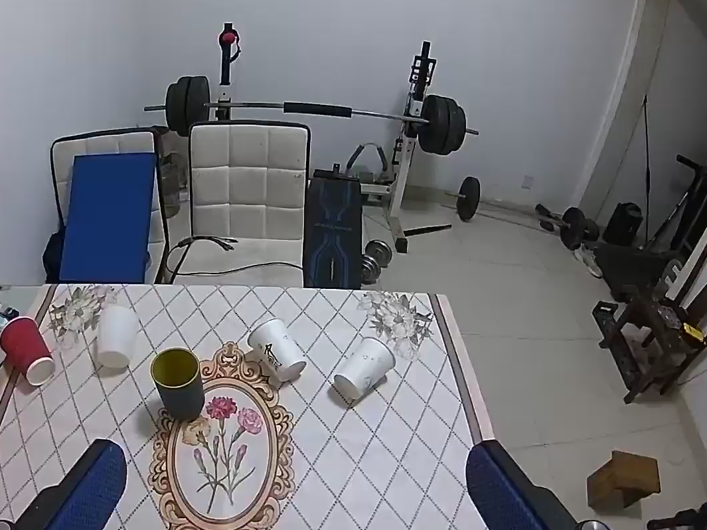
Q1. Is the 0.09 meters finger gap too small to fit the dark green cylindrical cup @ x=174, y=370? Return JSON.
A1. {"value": false}

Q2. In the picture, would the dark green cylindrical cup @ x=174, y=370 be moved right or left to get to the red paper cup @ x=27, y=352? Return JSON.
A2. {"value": "left"}

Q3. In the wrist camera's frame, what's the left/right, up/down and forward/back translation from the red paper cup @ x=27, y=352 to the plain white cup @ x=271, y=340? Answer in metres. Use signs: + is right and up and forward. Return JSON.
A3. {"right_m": 0.436, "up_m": 0.023, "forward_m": 0.067}

